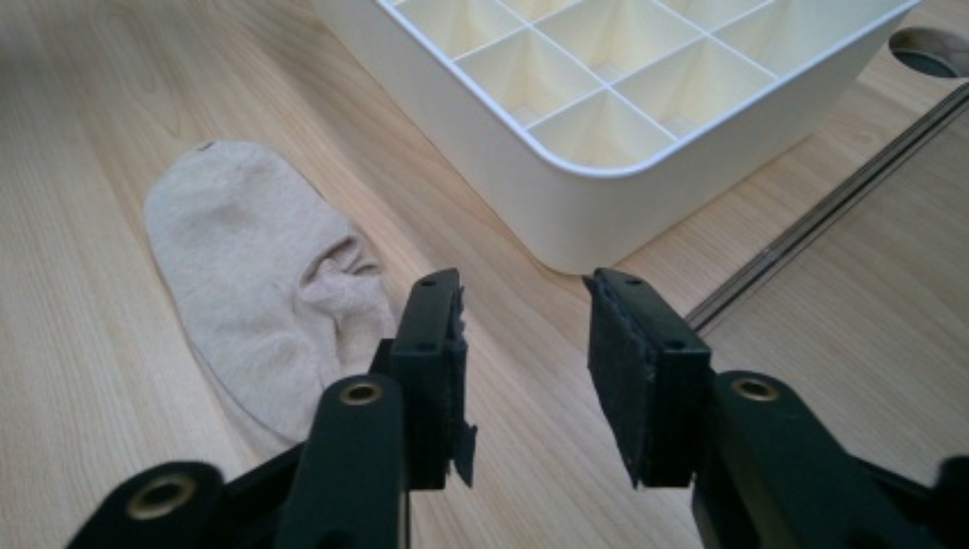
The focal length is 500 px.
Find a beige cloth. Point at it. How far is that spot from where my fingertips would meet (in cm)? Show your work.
Where the fingertips would meet: at (523, 303), depth ≈ 11.2 cm
Beige cloth: at (268, 268), depth ≈ 23.4 cm
Ahead = object depth - fingertip depth = 23.4 - 11.2 = 12.2 cm
Right of the fingertips ≈ -11.1 cm
Down from the fingertips ≈ -0.9 cm
Straight-line distance = sqrt(ahead^2 + right^2 + down^2) = sqrt(12.2^2 + (-11.1)^2 + (-0.9)^2) = 16.5 cm
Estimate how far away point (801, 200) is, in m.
0.24
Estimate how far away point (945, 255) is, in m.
0.22
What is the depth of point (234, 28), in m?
0.34
